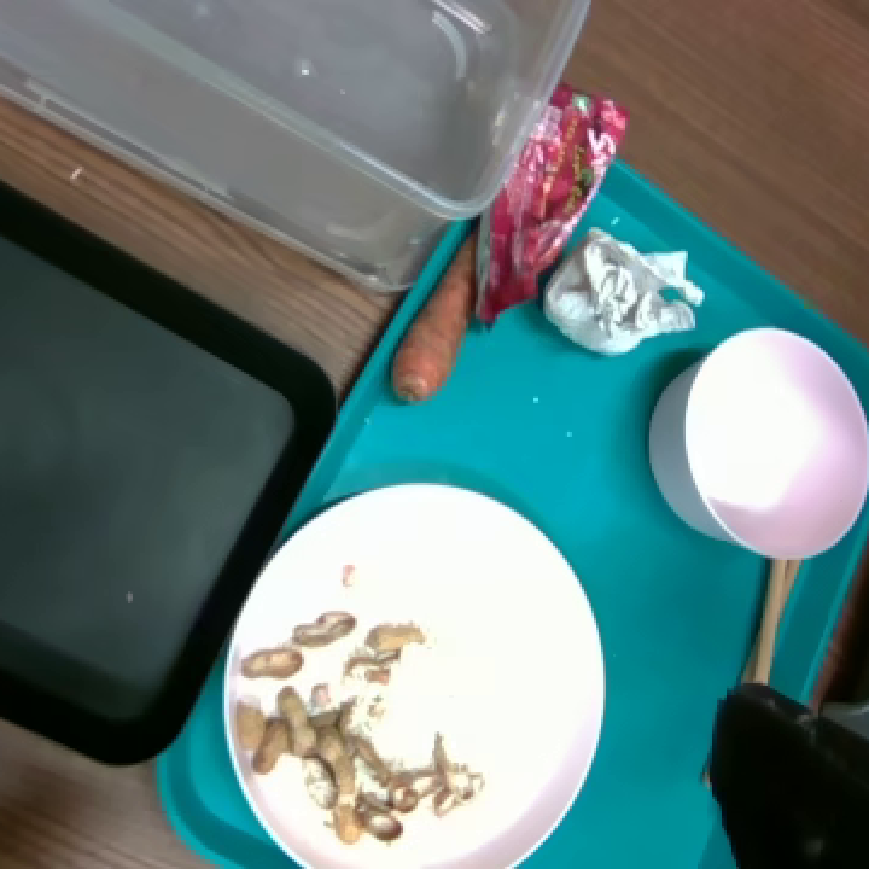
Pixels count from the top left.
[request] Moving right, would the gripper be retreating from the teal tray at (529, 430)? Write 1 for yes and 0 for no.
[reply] 0
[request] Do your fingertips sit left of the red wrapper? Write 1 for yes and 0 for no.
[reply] 1
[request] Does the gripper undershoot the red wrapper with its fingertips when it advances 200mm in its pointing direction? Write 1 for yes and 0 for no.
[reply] 1
